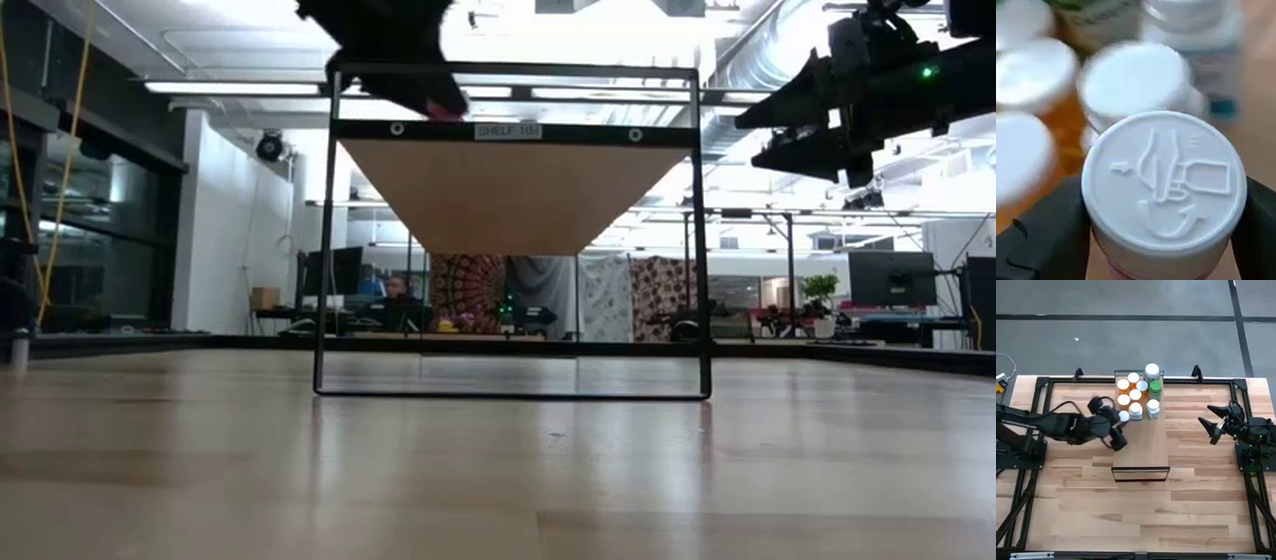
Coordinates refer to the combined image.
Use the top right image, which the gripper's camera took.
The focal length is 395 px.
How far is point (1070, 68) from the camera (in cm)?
18.1
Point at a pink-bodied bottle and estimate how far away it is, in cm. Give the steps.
Location: (1165, 206)
Opposite edges: (1093, 232), (1246, 188)
Size in pixels = √((1246 - 1093)² + (232 - 188)²) = 159 px
Physical size ≈ 3.6 cm
Distance = focal length · physical size / size in pixels = 395 · 3.6 / 159 = 8.9 cm
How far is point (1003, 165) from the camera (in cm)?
15.2
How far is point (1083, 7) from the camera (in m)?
0.218
